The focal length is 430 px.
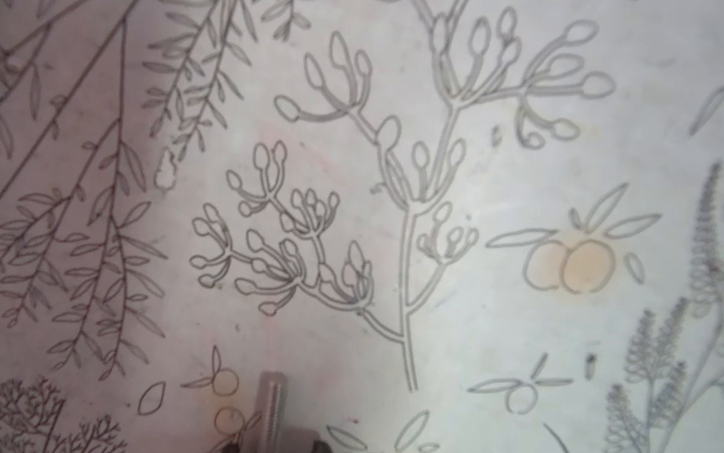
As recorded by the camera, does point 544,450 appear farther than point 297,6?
Yes

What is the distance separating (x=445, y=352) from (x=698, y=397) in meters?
0.056

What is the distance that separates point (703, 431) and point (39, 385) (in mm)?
144

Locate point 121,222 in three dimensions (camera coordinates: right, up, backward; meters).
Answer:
(-0.047, 0.001, -0.077)

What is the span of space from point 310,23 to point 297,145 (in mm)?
20

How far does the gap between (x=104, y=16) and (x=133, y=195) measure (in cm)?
3.1

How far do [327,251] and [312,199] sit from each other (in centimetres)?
1.0

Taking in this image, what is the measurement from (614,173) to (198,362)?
0.089 metres

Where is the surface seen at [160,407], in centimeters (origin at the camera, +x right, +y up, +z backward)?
(-4.4, -3.7, -8.7)

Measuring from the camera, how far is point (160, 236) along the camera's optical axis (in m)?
0.079

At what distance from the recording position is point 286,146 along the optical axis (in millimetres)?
79

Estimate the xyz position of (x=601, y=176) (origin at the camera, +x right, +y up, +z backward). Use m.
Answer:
(0.044, 0.009, -0.091)

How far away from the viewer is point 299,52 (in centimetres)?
7.6

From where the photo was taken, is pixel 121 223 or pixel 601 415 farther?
pixel 601 415

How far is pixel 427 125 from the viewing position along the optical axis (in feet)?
0.272

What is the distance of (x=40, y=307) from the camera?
0.078m

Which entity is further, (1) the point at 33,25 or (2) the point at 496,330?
(2) the point at 496,330

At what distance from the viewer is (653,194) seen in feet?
0.308

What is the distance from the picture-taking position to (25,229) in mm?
74

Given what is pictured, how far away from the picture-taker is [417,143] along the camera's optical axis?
0.274 feet

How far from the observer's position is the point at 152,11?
7.0 centimetres
